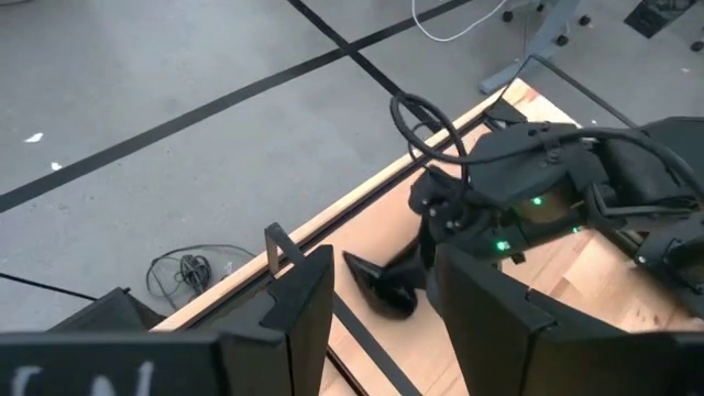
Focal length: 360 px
I want to know how far the spot at 57,55 is from the camera. Tell me briefly.
Answer: Its depth is about 1.60 metres.
How far does the camera sit from the spot at 316,94? Tell me briefly.
Answer: The depth is 1.75 metres.
How much distance separates the camera from the spot at 419,84? Tell me briefly.
Answer: Close to 1.92 metres.
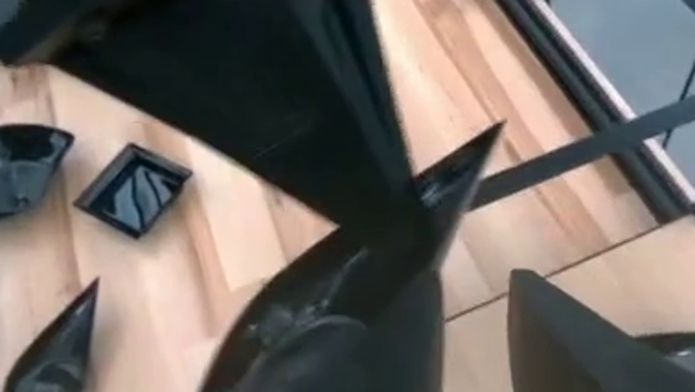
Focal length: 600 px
I want to know how far the spot at 309,308 is from the camera. Tell me briefly.
Answer: Its depth is about 0.13 metres.
How far does the camera sit from the spot at 403,183? Tell me briefly.
Answer: The depth is 0.12 metres.
How much distance separates the camera from the spot at 21,57? Tell me briefly.
Answer: Close to 0.10 metres.
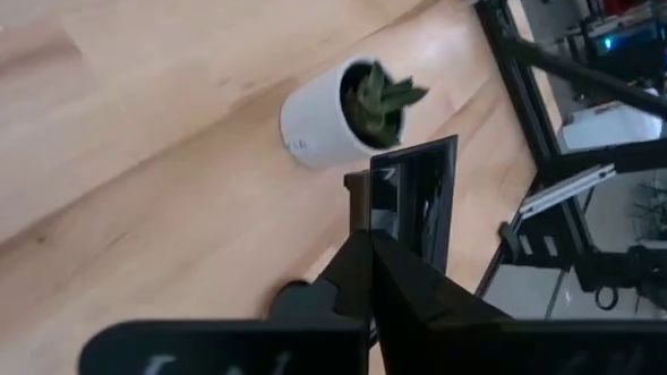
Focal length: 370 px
I want to know how far the spot at 43,146 is from the camera. Tell me briefly.
Answer: Its depth is about 0.20 metres.
How far does the camera sit from the spot at 199,303? Tell me briefly.
Answer: The depth is 0.25 metres.
How much distance separates the camera from the spot at 627,227? Tell me briefly.
Answer: Close to 3.68 metres.
